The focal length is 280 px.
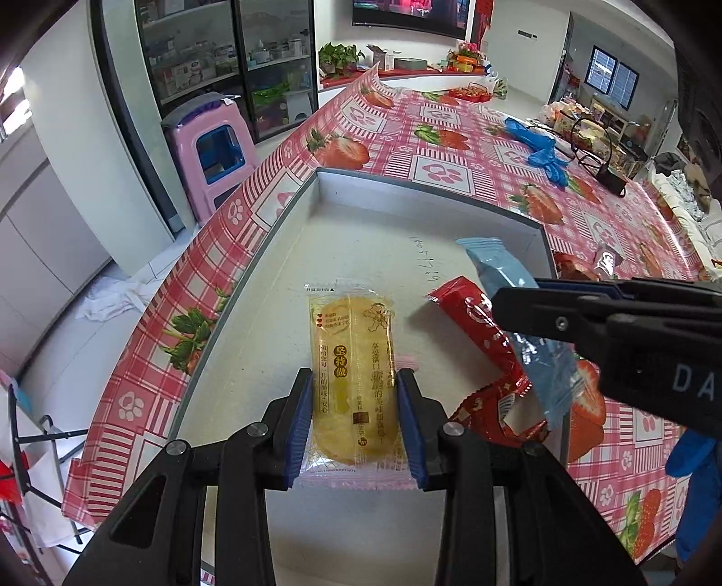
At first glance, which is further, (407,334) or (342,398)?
(407,334)

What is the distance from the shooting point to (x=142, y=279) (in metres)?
0.849

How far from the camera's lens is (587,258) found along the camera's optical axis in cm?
22.2

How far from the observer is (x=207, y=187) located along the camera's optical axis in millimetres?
886

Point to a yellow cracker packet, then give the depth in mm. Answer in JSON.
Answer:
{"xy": [351, 361], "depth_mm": 114}

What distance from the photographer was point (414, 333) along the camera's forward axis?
0.171 m

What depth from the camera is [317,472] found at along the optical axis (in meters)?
0.100

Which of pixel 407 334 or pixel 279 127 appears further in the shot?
pixel 279 127

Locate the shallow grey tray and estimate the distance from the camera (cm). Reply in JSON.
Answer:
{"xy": [289, 211], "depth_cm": 18.8}

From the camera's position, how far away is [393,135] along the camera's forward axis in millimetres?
329

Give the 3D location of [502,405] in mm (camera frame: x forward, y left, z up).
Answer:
(123, -77, -50)

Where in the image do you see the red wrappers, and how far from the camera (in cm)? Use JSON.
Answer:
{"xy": [478, 324], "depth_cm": 15.7}

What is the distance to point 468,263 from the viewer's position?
0.204 meters

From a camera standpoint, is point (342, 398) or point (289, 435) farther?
point (342, 398)

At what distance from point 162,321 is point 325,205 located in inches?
6.45

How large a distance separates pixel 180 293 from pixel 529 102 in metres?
4.645

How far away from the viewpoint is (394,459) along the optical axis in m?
0.098

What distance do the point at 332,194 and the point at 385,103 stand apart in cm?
32.8

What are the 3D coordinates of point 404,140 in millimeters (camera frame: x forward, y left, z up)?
(319, -68, 224)

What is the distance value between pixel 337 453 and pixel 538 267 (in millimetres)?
196
